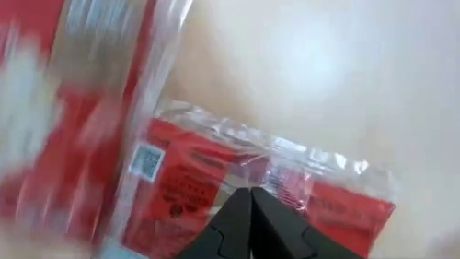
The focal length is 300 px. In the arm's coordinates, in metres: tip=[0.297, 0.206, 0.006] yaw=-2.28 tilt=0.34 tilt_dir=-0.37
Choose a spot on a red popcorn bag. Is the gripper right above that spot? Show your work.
Red popcorn bag: pixel (46, 65)
Going straight down, the gripper lands at: (249, 193)
Error right in the image ≈ -0.078 m
Error up in the image ≈ 0.051 m
Image right, in the arm's axes = (cos(yaw), sin(yaw)) = (cos(-2.28), sin(-2.28)) = (-0.651, -0.759)
Image up, in the arm's axes = (-sin(yaw), cos(yaw)) = (0.759, -0.651)
Move = error right * image right + error up * image up = -0.078 * (-0.651, -0.759) + 0.051 * (0.759, -0.651) = (0.089, 0.026) m
Goal = tip + move = (0.297, 0.206) + (0.089, 0.026) = (0.386, 0.232) m
Distance to move = sqrt(0.089^2 + 0.026^2) = 0.093 m
Lined up (within 0.02 m)? 0.093 >= 0.02, so no
